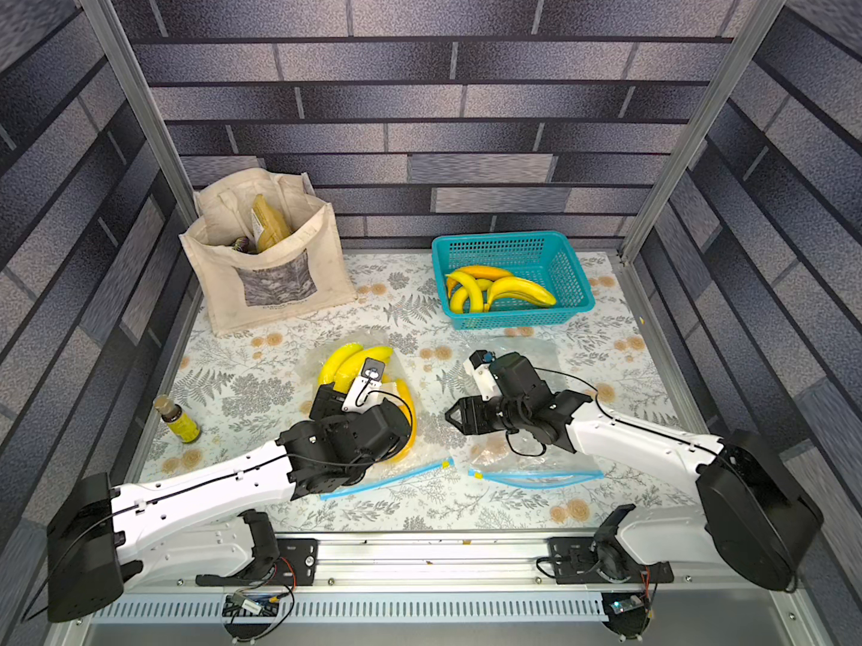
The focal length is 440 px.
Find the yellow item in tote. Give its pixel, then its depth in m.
(275, 227), 0.957 m
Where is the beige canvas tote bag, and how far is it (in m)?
(308, 272), 0.986 m
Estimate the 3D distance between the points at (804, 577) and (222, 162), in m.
1.40
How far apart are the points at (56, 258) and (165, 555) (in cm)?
49.3
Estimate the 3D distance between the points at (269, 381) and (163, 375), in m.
0.28
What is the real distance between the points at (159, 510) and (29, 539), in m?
0.41
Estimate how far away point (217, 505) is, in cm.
46.7
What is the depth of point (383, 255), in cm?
122.6
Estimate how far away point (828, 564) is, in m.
0.69
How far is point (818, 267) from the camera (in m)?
0.70
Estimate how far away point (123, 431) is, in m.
0.88
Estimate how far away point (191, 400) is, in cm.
95.3
